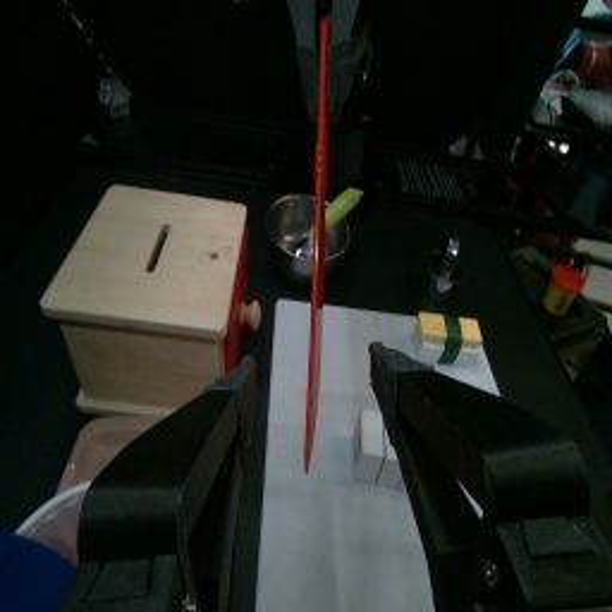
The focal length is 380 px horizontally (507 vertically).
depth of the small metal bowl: 55.8 centimetres.
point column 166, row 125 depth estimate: 70.0 centimetres.
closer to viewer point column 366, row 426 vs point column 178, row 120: Point column 366, row 426.
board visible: Yes.
